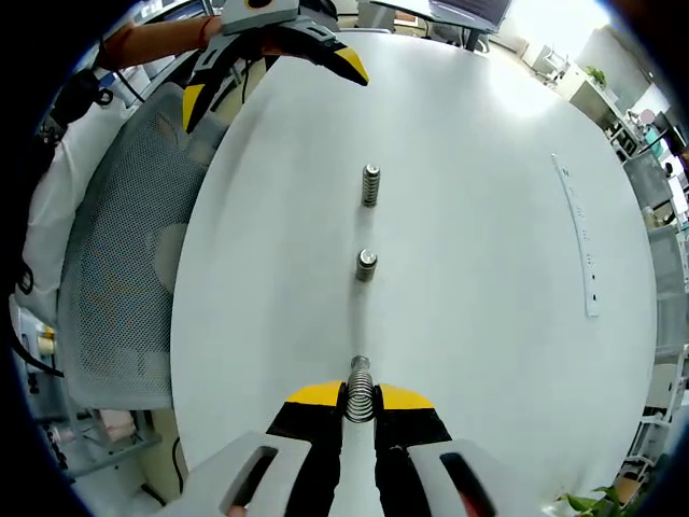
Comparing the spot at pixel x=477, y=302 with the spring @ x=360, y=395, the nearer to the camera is the spring @ x=360, y=395.
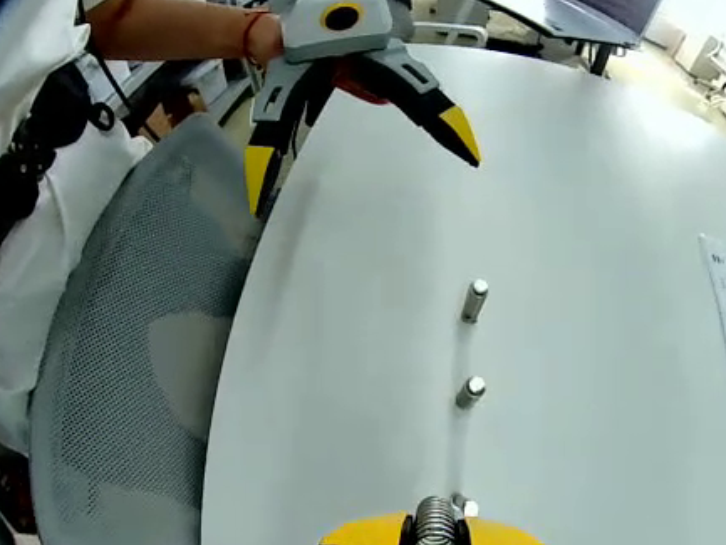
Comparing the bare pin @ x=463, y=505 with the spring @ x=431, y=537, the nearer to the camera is the spring.
